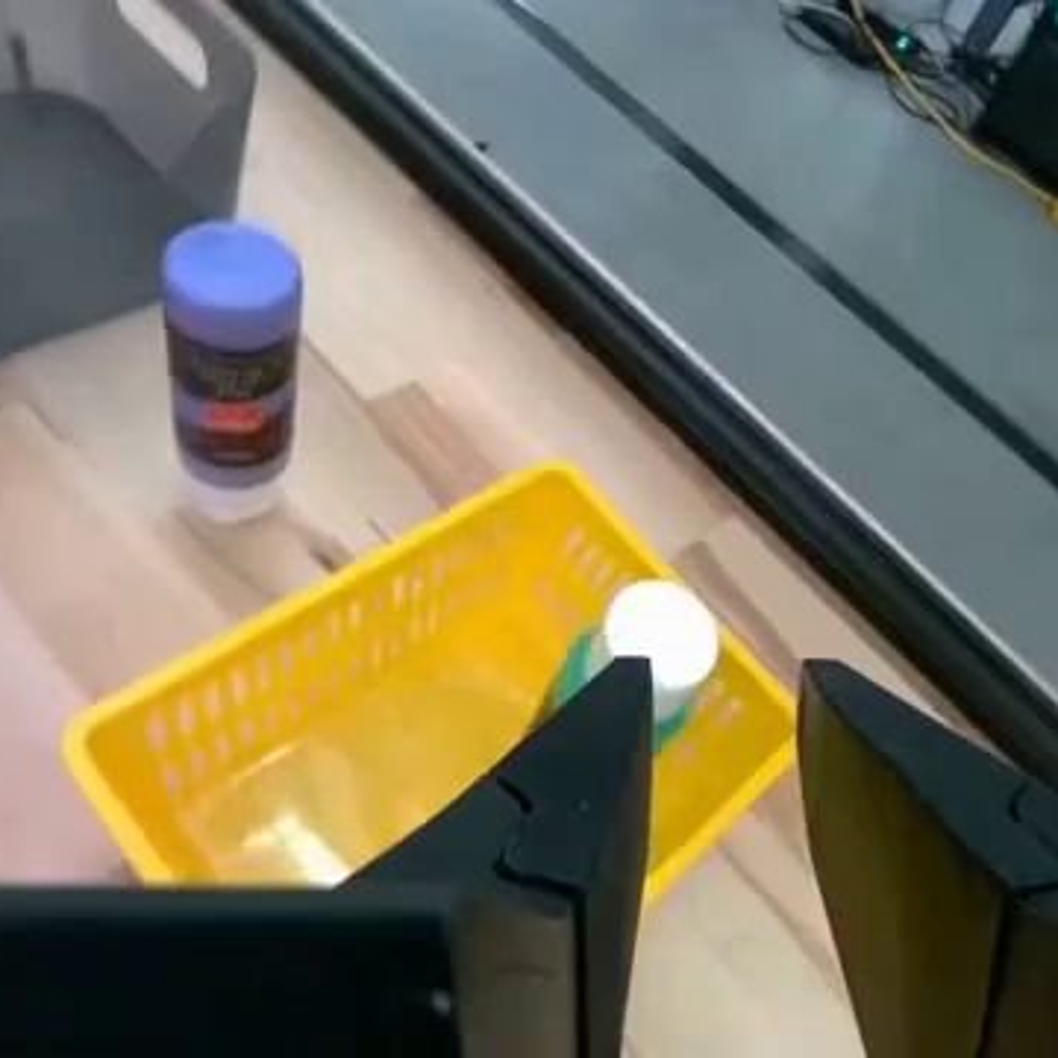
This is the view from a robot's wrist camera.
Scanning the picture left to right like English text, which would you reach first, the purple bottle at x=230, y=265 or the white cap at x=659, y=621? the purple bottle
Nudge the white cap at x=659, y=621 a little rightward in the picture: are the purple bottle at x=230, y=265 and the white cap at x=659, y=621 then closer together or further apart? further apart
